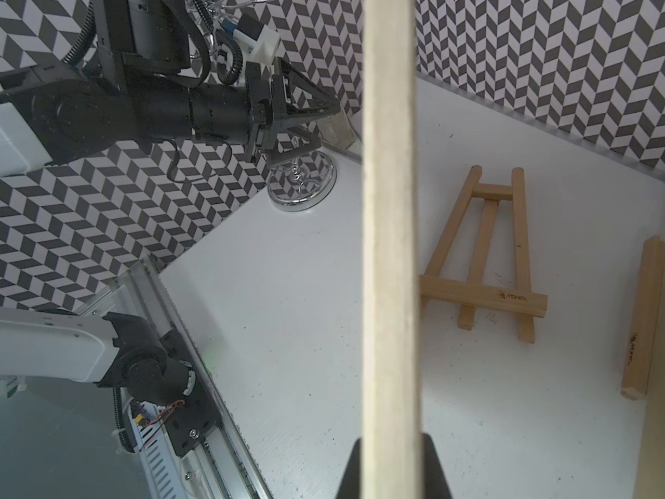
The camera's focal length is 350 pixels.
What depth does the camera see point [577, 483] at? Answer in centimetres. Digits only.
35.5
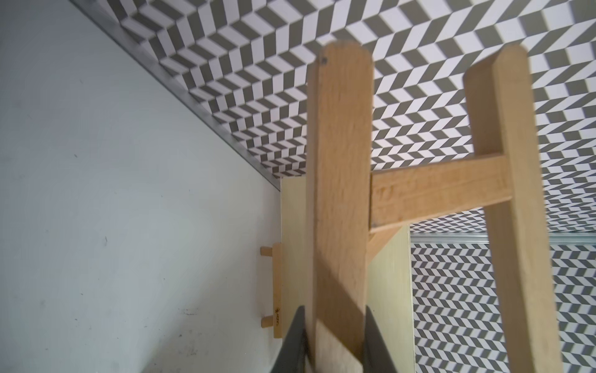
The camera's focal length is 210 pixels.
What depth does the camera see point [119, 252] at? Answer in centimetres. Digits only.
27.4
